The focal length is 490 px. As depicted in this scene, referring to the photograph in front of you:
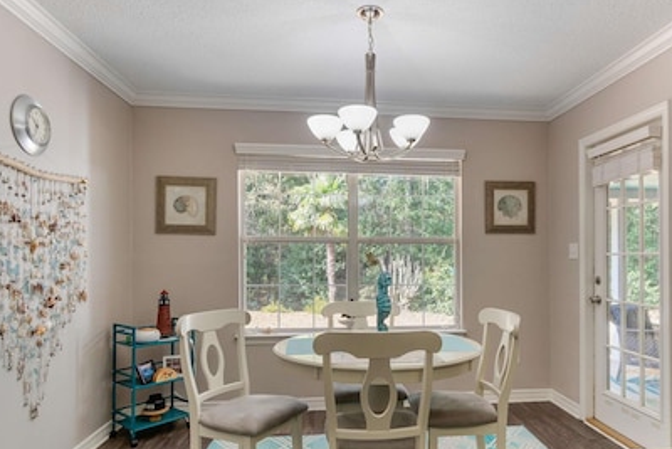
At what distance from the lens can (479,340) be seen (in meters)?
3.88

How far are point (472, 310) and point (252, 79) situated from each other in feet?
7.91

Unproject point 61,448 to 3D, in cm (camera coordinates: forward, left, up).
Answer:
(286, 151, -125)

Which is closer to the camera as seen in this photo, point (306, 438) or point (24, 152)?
point (24, 152)

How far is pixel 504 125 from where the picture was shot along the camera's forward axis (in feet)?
13.2

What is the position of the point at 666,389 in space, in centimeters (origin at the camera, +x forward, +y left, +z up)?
(248, -184, -91)

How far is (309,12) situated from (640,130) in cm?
204

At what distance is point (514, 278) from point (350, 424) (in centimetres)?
231

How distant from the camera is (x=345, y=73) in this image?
3.40 m

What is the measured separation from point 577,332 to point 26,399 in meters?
3.45

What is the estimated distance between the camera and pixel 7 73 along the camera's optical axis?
256 centimetres

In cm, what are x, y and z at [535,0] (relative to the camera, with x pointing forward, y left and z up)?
(237, -98, 109)

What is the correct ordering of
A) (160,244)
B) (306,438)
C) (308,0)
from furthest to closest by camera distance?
1. (160,244)
2. (306,438)
3. (308,0)

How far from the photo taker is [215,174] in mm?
3933

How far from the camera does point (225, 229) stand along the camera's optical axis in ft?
12.8

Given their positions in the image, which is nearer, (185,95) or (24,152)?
(24,152)

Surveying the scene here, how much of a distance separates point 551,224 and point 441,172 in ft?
3.34

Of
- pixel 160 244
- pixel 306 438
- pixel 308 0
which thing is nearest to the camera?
pixel 308 0

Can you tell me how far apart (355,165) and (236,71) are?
3.68ft

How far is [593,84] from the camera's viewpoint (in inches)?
130

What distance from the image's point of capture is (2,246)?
245cm

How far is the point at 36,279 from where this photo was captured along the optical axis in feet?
8.81
